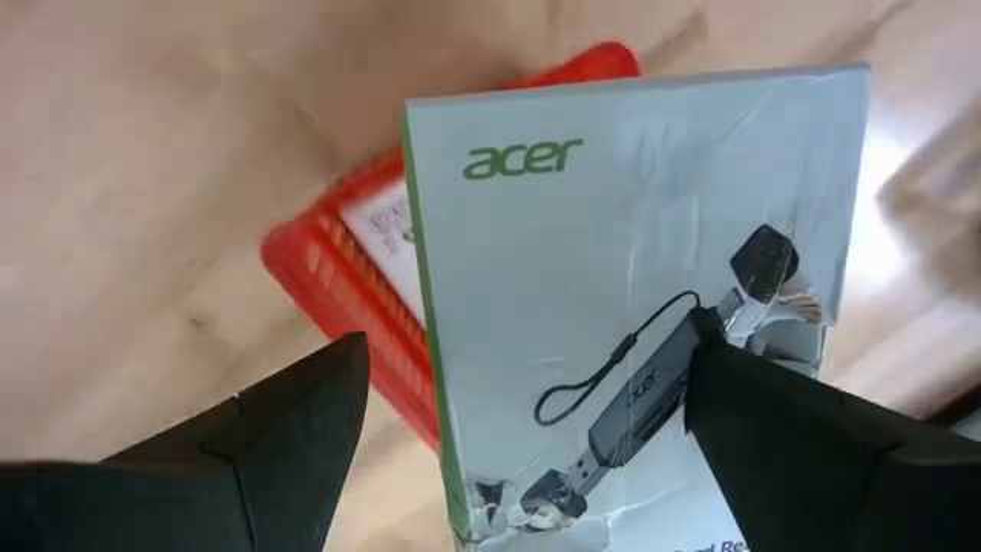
> Left/right offset of the white printed packet with respect to the end effector? (Unit: centimetres) Tell me briefly.
For the white printed packet: 1.9 centimetres right.
> Please tell me the depth of the white printed packet as seen from the camera. (Unit: centimetres) Tell me briefly.
Close to 9.4 centimetres.
